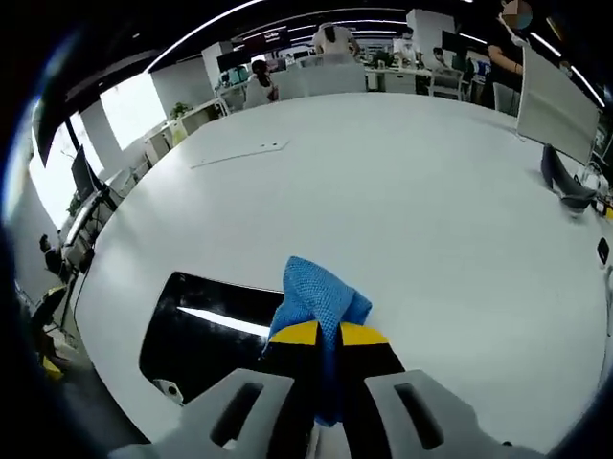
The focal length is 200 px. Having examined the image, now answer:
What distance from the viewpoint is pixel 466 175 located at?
10.39 inches

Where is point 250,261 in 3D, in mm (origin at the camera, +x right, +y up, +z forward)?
(-78, -33, 223)

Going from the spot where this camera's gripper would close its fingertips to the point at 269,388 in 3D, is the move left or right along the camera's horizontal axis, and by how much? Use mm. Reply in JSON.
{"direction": "left", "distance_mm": 27}

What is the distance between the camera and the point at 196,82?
356.1 centimetres

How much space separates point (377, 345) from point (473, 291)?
145 mm

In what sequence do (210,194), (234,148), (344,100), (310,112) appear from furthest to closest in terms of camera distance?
1. (344,100)
2. (310,112)
3. (234,148)
4. (210,194)

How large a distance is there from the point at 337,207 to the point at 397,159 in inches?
6.29

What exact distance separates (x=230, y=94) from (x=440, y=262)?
2284mm

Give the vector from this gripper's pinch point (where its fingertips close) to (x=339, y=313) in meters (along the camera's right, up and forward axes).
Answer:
(0.001, 0.011, -0.022)

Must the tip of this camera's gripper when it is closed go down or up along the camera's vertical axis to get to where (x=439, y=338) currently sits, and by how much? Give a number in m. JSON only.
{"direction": "down", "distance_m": 0.036}

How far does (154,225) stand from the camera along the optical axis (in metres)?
0.33

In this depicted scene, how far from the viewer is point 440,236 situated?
0.20 metres

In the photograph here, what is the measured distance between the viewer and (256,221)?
268 millimetres

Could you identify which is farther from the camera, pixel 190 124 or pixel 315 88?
pixel 190 124

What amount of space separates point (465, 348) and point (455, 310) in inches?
1.56

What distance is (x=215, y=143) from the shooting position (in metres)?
0.59

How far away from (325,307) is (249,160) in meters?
0.40

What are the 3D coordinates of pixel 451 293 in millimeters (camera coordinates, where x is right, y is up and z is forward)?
(128, -58, 156)

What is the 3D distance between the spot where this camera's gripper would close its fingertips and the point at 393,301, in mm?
68

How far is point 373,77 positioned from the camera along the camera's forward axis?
2248 millimetres

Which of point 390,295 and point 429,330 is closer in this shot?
point 429,330

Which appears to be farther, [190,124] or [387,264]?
[190,124]

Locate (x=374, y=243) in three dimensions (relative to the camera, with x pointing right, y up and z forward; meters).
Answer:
(0.062, -0.011, 0.211)

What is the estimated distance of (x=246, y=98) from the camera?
1669 millimetres

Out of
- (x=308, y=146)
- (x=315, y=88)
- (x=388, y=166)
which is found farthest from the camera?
(x=315, y=88)

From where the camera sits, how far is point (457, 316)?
139 mm

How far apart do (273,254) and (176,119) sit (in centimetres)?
453.8
